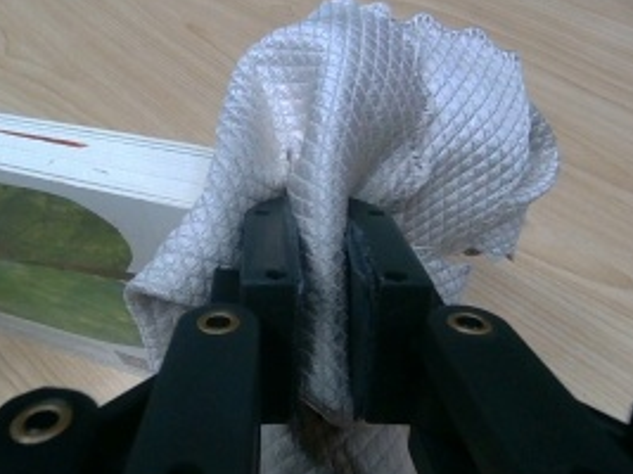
Query: Give me the depth of the spot at (600, 373). Give it in m. No need to be exact.
Result: 0.21 metres or so.
Query: Looking at this photo, what's the depth of the spot at (91, 114)? Give it in m. No need to be exact.
Result: 0.30 metres from the camera.
Query: What distance is the spot at (325, 178) from the camera at? Give it in m. No need to be exact.
Result: It's roughly 0.10 metres from the lens.
Query: Compute the norm of the vector from the spot at (91, 114) to the spot at (418, 382). Give it in m. No need to be exact.
Result: Straight line: 0.28 metres.
